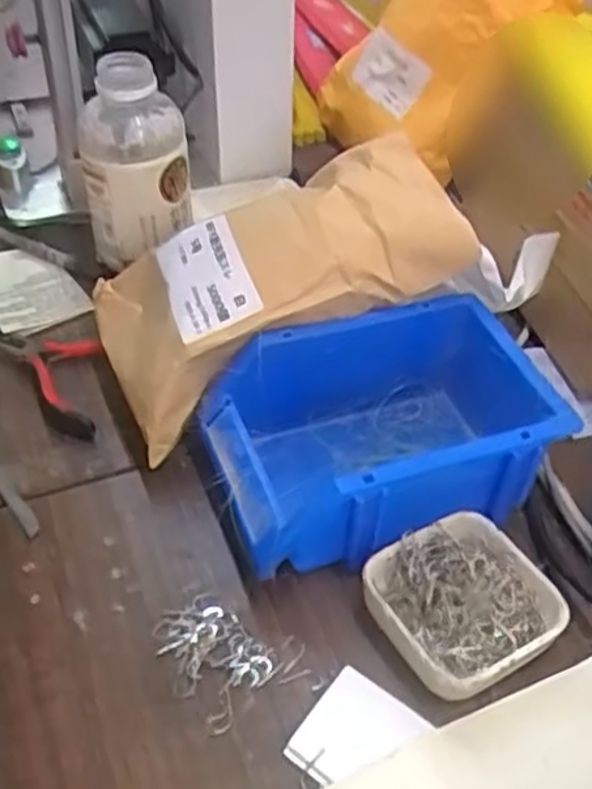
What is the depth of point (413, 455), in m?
0.438
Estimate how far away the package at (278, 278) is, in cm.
50.3
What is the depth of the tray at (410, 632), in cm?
42.6
